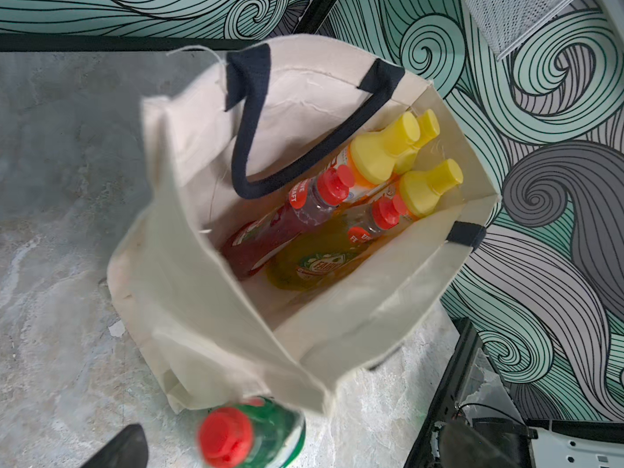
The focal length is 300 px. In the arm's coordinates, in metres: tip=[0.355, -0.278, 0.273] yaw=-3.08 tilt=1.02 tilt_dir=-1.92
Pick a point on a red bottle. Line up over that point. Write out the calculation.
Red bottle: at (315, 196)
Going straight down, the gripper lands at: (151, 417)
Gap right in the image ≈ 0.081 m
Gap up in the image ≈ 0.172 m
Image right, in the arm's axes = (cos(yaw), sin(yaw)) = (cos(-3.08), sin(-3.08)) = (-0.998, -0.062)
Image up, in the arm's axes = (-sin(yaw), cos(yaw)) = (0.062, -0.998)
Move = gap right · image right + gap up · image up = 0.081 · (-0.998, -0.062) + 0.172 · (0.062, -0.998) = (-0.070, -0.177) m
Goal = tip + move = (0.355, -0.278) + (-0.070, -0.177) = (0.285, -0.455) m
Distance to move = √((-0.070)² + (-0.177)²) = 0.190 m
Lined up already (within 0.02 m)? 0.190 ≥ 0.02, so no
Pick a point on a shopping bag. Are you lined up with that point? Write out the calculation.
Shopping bag: at (242, 105)
Going straight down, the gripper lands at: (151, 417)
Gap right in the image ≈ -0.015 m, after correcting for the viewing angle (in raw pixels, the point is right of the landing spot)
Gap up in the image ≈ 0.169 m
Image right, in the arm's axes = (cos(yaw), sin(yaw)) = (cos(-3.08), sin(-3.08)) = (-0.998, -0.062)
Image up, in the arm's axes = (-sin(yaw), cos(yaw)) = (0.062, -0.998)
Move = gap right · image right + gap up · image up = -0.015 · (-0.998, -0.062) + 0.169 · (0.062, -0.998) = (0.025, -0.168) m
Goal = tip + move = (0.355, -0.278) + (0.025, -0.168) = (0.380, -0.446) m
Distance to move = √(0.025² + (-0.168)²) = 0.170 m
Lined up (within 0.02 m)? 0.170 ≥ 0.02, so no
